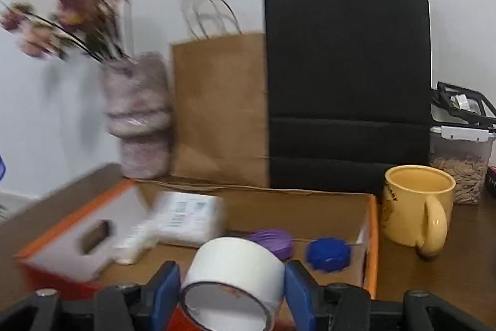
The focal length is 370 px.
Input: Would the blue cap seen at (326,255) need a longer hook than the white tape roll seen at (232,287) to pull it in to the camera?
Output: Yes
Input: If this photo were printed on thin paper and viewed through the back against a light, would the blue cap seen at (326,255) appear to the left or right of the white tape roll?
Output: Left
Input: Suppose the blue cap seen at (326,255) gets flicked horizontally so it crosses the whole picture before leaving. Does it go left or right?
Output: Left
Input: To bring the camera into contact with one of the small white charger block seen at (183,219) or the white tape roll, which needs less travel?
Output: The white tape roll
